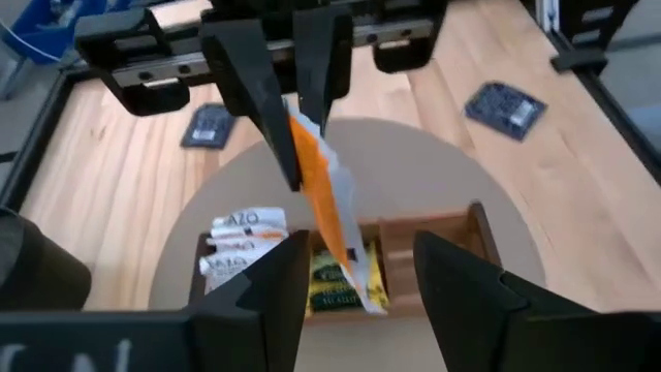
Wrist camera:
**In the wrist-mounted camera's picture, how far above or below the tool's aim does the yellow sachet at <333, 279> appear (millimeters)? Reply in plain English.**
Looking through the wrist camera, the vertical separation between the gripper's forward line and the yellow sachet at <333, 279> is 96 millimetres down.

